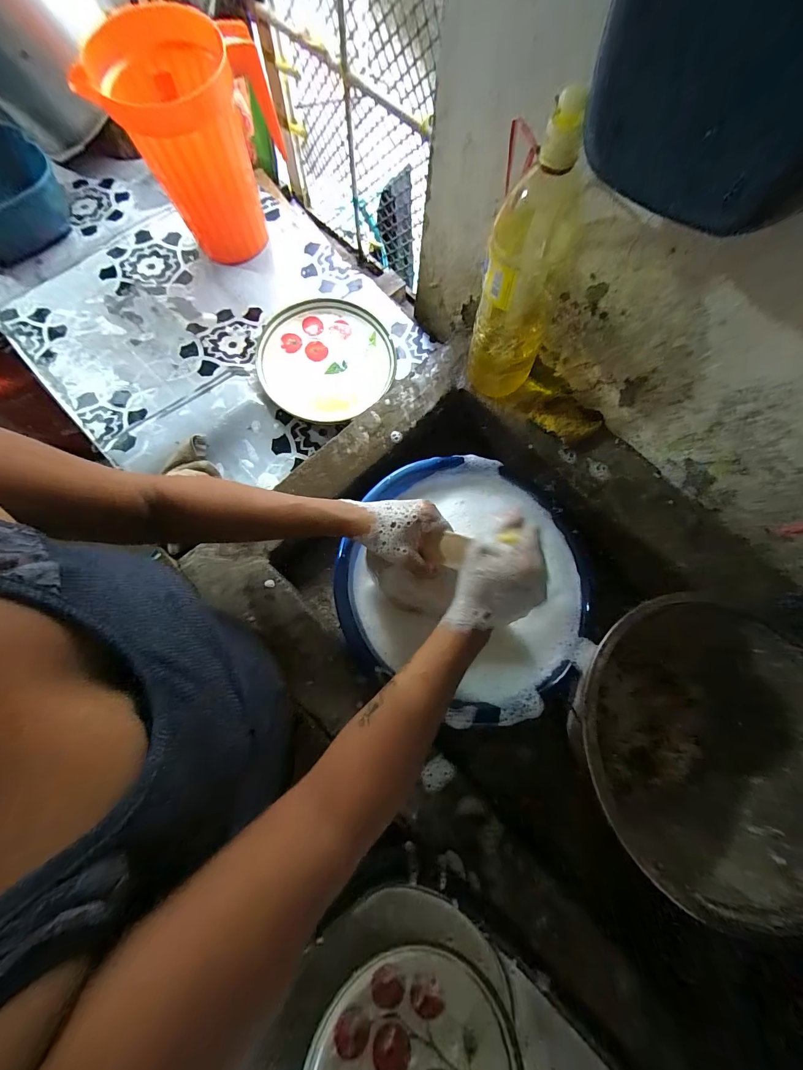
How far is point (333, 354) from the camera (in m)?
0.565
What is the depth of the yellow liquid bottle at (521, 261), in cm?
41.5
